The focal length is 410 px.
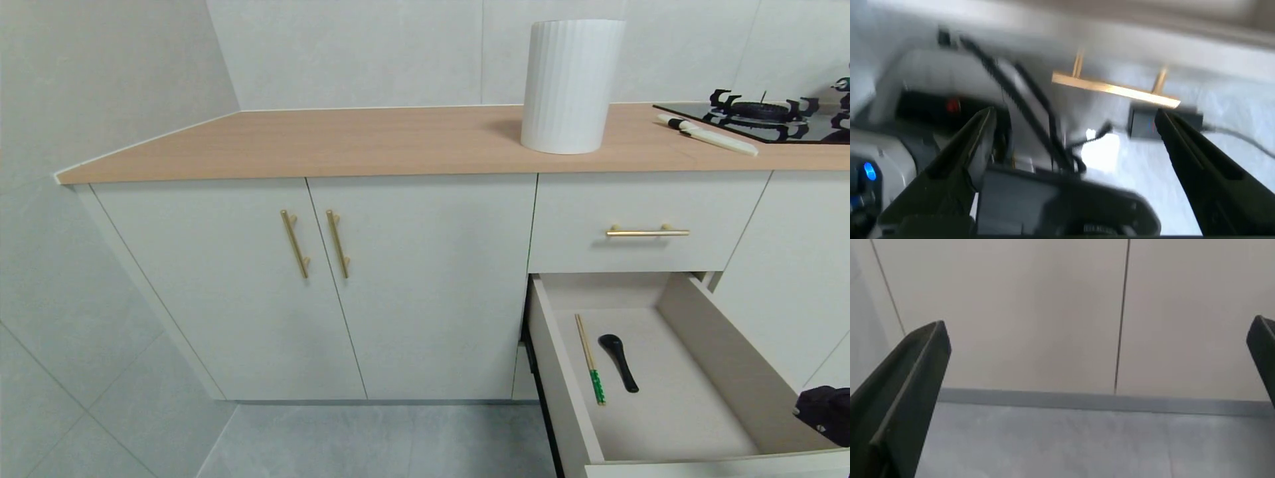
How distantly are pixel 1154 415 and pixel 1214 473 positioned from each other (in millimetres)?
185

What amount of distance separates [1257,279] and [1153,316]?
0.18 m

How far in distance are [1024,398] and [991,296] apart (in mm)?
337

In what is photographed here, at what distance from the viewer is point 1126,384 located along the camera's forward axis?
85.0 centimetres

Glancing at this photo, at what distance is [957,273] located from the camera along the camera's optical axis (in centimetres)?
68.7

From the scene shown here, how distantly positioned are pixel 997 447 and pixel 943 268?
0.43 m

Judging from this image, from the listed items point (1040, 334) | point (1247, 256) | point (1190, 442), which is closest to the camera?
point (1247, 256)

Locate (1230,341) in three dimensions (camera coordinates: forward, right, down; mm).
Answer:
(741, 307, -31)

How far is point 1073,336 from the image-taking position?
0.77m

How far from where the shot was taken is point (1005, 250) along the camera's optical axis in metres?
0.65

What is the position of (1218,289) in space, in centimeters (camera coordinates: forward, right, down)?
(66.4, 25.6, -11.4)

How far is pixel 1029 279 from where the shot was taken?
68.5 cm

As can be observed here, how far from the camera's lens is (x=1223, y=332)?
0.73m

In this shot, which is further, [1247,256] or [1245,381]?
[1245,381]

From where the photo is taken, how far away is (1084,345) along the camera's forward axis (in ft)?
2.56

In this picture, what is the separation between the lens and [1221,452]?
2.942 ft

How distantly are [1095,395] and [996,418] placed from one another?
0.24 metres

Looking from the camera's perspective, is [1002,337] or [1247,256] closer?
[1247,256]

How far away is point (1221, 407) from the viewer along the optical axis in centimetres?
94.1

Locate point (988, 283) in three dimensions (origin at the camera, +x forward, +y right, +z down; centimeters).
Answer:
(69.5, -12.5, -12.8)

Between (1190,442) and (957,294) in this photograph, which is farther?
(1190,442)

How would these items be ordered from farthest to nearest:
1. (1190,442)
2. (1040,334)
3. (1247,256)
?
(1190,442)
(1040,334)
(1247,256)

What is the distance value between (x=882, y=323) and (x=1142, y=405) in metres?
0.59
